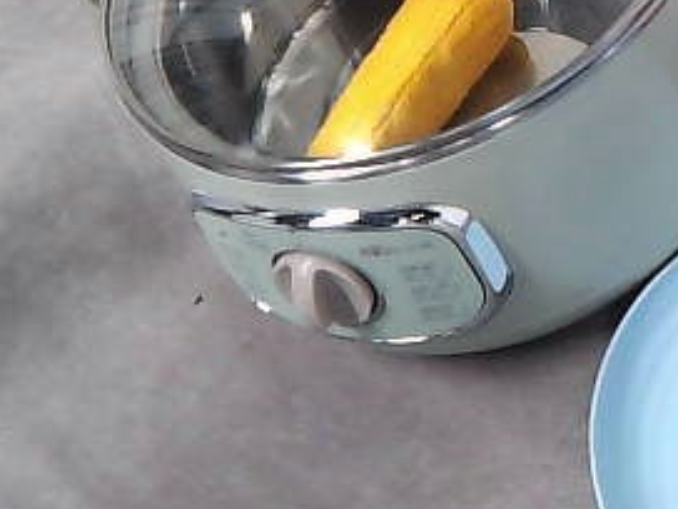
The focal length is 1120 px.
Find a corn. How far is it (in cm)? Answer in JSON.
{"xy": [452, 23], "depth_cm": 45.5}
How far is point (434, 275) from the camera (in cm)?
39.0
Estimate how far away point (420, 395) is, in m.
0.470
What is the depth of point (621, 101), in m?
0.364
